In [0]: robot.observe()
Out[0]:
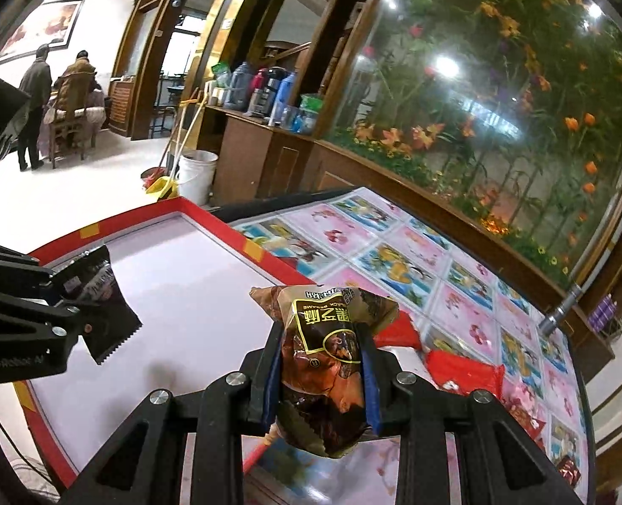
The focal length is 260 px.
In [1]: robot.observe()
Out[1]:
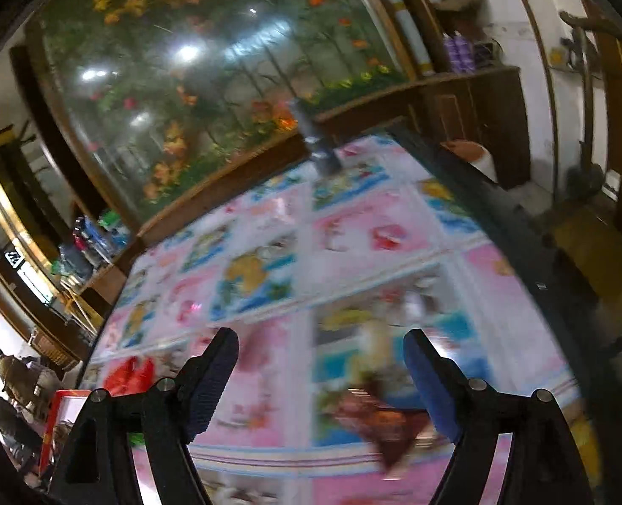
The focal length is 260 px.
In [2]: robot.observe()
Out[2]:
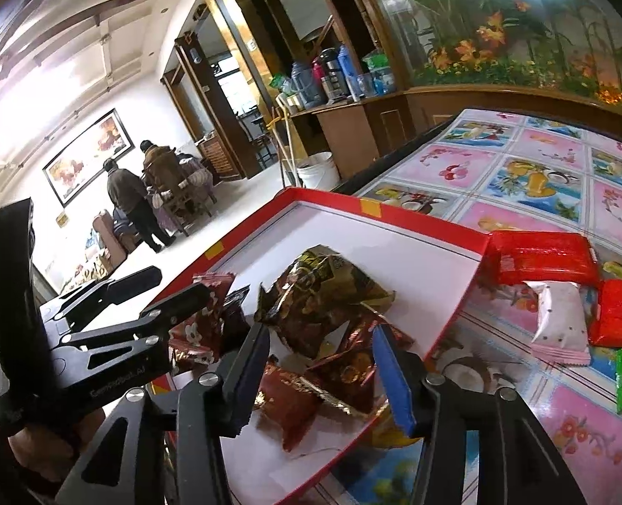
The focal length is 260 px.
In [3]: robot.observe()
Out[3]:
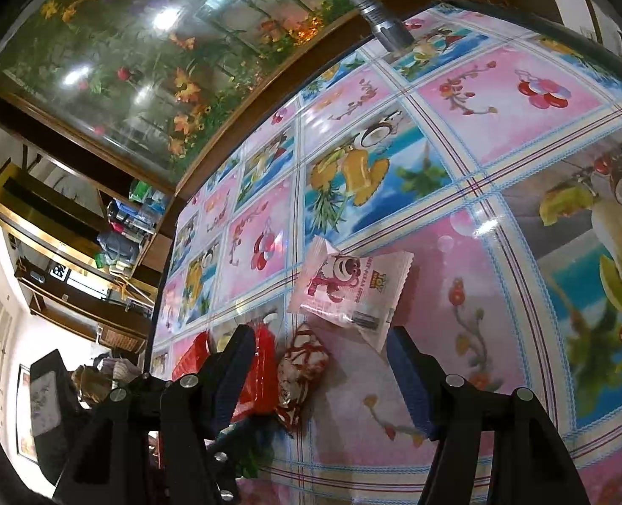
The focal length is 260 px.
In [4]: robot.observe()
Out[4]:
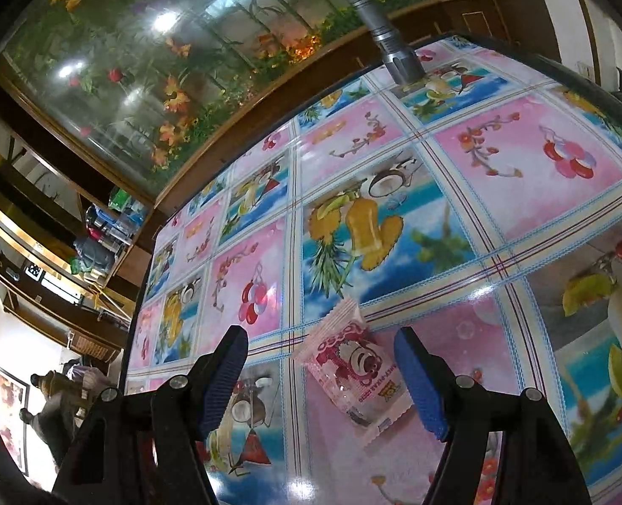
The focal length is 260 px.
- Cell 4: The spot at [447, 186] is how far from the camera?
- 16.7cm
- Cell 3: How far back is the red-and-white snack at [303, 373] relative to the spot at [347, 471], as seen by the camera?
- 4.3cm
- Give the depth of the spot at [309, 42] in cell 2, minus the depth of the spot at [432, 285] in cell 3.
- 155.2cm
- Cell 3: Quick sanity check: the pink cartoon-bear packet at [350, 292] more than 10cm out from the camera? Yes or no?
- yes
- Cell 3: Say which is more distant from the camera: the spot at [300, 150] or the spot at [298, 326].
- the spot at [300, 150]
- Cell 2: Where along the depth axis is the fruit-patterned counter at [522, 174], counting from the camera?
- 24.4cm
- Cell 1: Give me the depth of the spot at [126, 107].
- 99.7cm
